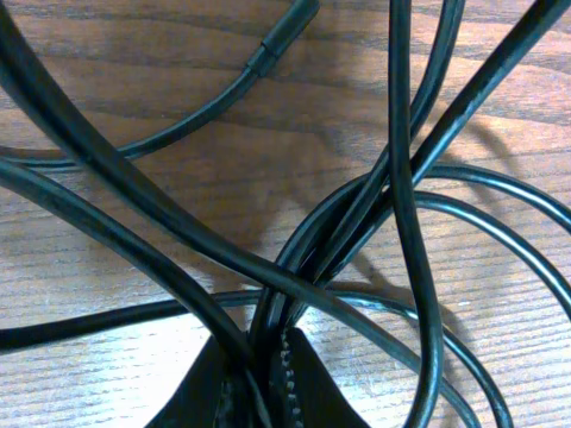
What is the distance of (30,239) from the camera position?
0.11 meters

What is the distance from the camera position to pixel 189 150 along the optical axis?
11.4 cm

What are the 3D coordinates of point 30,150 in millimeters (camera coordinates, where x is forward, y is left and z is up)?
(104, 72, 18)

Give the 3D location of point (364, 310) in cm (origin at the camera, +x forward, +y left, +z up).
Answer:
(13.3, -2.7, -3.3)

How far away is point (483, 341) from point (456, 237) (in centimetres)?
4.3

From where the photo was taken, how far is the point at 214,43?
0.365 feet

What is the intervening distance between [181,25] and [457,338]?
0.449ft

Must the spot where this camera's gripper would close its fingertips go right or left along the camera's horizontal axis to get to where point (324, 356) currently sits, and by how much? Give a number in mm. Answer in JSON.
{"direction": "right", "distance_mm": 20}

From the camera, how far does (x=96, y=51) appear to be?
0.342 ft

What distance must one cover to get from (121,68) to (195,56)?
21mm

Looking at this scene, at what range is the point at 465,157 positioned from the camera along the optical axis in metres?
0.14

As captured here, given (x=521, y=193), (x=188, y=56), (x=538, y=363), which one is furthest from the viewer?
(x=538, y=363)

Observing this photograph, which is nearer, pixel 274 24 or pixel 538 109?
pixel 274 24

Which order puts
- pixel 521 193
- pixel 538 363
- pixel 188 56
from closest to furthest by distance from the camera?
pixel 188 56 < pixel 521 193 < pixel 538 363

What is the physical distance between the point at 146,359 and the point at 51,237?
0.05 metres

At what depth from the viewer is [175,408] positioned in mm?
59

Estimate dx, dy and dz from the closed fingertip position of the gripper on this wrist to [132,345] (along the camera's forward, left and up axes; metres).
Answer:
(0.024, 0.041, -0.008)

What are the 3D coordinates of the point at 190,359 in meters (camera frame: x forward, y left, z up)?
(0.124, 0.031, -0.047)

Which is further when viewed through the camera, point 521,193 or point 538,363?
point 538,363

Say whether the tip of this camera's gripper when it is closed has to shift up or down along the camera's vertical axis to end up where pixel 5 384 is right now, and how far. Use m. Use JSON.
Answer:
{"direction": "down", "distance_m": 0.019}

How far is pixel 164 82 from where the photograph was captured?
0.11 m

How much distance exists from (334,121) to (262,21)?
3.7cm

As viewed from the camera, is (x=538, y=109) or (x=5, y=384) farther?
(x=538, y=109)

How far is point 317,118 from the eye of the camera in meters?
0.12

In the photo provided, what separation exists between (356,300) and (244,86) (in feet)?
0.25

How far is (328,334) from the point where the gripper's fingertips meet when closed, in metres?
0.04

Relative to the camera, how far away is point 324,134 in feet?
0.40
